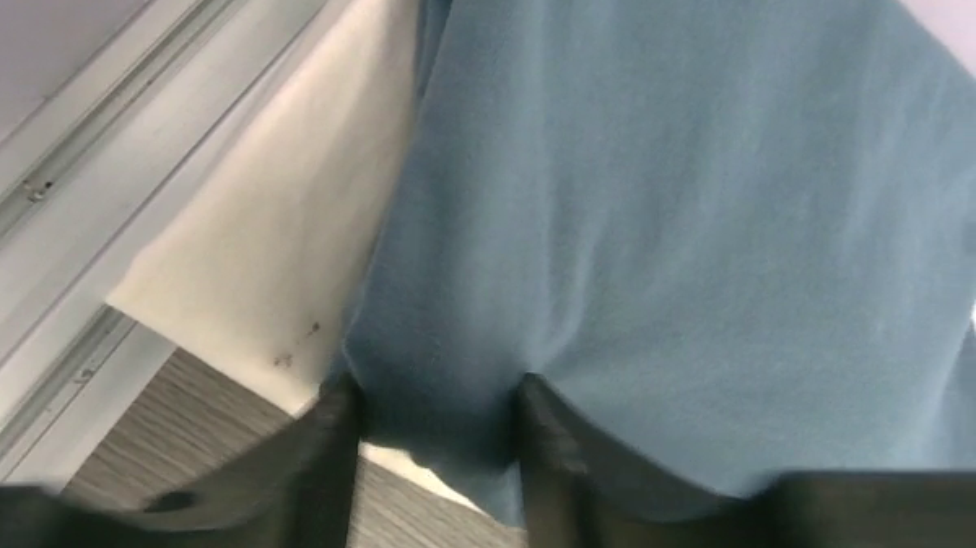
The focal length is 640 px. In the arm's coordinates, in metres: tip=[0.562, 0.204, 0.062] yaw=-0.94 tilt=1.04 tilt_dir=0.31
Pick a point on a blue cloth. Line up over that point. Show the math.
Blue cloth: at (685, 195)
Where the gripper would land: (442, 387)
Gap right in the picture ≈ 0.073 m
Gap up in the picture ≈ 0.053 m
Picture right, in the arm's axes = (cos(yaw), sin(yaw)) = (cos(-0.94), sin(-0.94)) = (0.590, -0.808)
Picture up, in the arm's axes = (-sin(yaw), cos(yaw)) = (0.808, 0.590)
Move = gap right · picture right + gap up · picture up = 0.073 · (0.590, -0.808) + 0.053 · (0.808, 0.590) = (0.086, -0.028) m
Target = tip + move = (0.562, 0.204) + (0.086, -0.028) = (0.648, 0.176) m
Length of the move = √(0.086² + (-0.028)²) = 0.090 m
Lined up already (within 0.02 m)? 0.090 ≥ 0.02, so no
